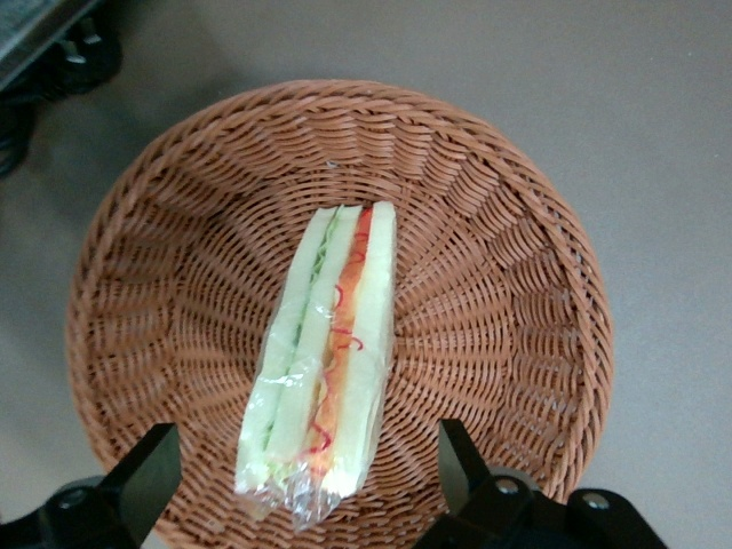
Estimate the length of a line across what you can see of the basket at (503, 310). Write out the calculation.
Actual span ≈ 28.4 cm
Edges: (68, 314), (609, 314)
Span in the image = 609 − 68 = 541 px
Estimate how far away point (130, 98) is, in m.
0.273
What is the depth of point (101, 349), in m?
0.250
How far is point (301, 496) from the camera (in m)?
0.171
